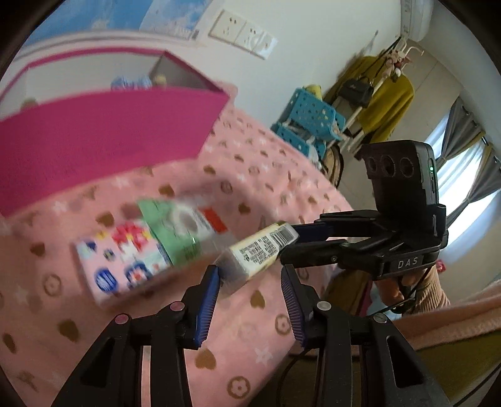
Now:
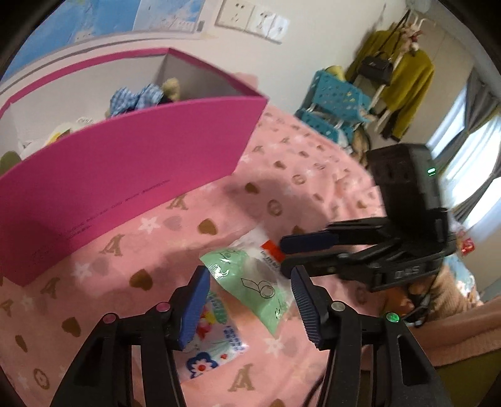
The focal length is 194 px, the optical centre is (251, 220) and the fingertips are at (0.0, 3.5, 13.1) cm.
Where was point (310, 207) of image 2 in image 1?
[259, 192]
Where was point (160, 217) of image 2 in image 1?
[130, 177]
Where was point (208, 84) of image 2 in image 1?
[188, 83]
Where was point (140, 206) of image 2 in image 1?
[116, 166]
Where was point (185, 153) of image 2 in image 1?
[158, 128]
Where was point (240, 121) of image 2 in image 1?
[204, 110]
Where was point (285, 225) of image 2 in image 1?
[233, 201]
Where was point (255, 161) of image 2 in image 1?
[217, 151]
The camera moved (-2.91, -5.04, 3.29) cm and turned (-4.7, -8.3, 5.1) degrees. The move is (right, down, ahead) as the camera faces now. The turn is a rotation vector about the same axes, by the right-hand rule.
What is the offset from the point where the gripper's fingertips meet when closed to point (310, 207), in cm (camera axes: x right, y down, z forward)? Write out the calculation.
In image 1: (259, 192)
Lens distortion: small
Without the rotation = (259, 192) rotated by (4.7, 8.3, -5.1) degrees = (285, 173)
Parallax in y = 173 − 207 = -34 px
Pixels from centre = 173 − 220 = -47 px
Depth = (focal length × move down − pixels from centre × move ahead) ÷ parallax = (194 × (-5.04) − (-47) × 3.29) ÷ (-34) = (-977.76 − (-154.63)) ÷ (-34) = -823.13 ÷ (-34) = 24.2 cm
Right of the camera ≈ 7.6 cm
Down from the camera ≈ -1.7 cm
Offset = (right, down, depth) − fingertips = (7.6, -1.7, 24.2) − (0.0, 3.5, 13.1) = (7.6, -5.2, 11.1) cm
Would the fingertips close on that exact spot? no
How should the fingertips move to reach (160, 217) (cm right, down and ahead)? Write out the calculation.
In image 1: (130, 177)
Lens distortion: too large to triangulate
Depth by eye ≈ 16.9 cm
Right of the camera ≈ -8.7 cm
Down from the camera ≈ -0.3 cm
Offset = (right, down, depth) − fingertips = (-8.7, -0.3, 16.9) − (0.0, 3.5, 13.1) = (-8.7, -3.8, 3.8) cm
Would the fingertips close on that exact spot? no
